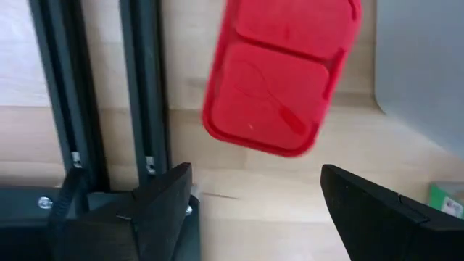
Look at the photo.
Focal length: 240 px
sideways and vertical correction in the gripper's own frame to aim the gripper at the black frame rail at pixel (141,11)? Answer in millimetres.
Shift 67 mm left and 76 mm up.
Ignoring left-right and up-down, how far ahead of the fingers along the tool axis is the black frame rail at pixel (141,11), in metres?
It's 0.061 m.
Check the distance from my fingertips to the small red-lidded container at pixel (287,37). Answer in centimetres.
6.0 cm.
